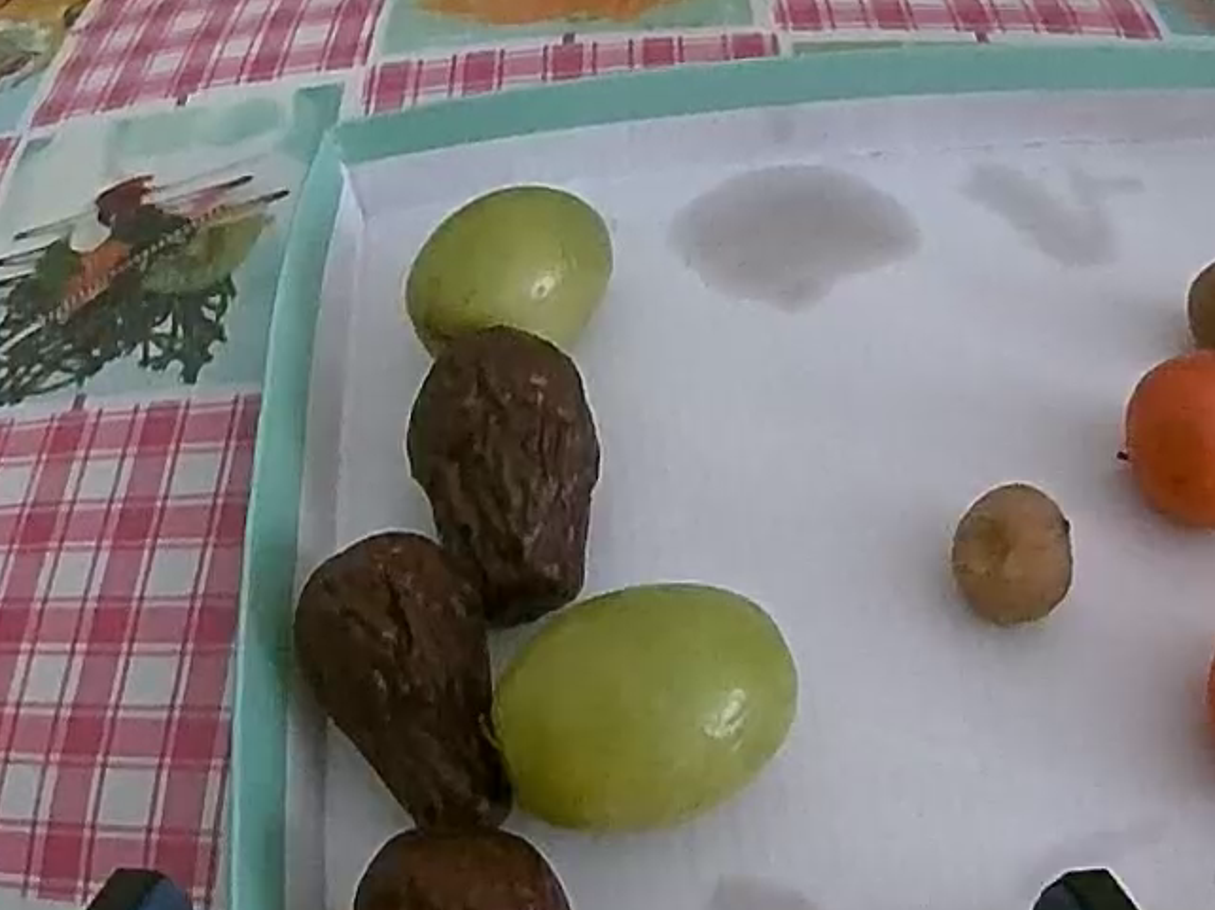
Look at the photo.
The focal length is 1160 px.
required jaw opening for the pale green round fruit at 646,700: 5 cm
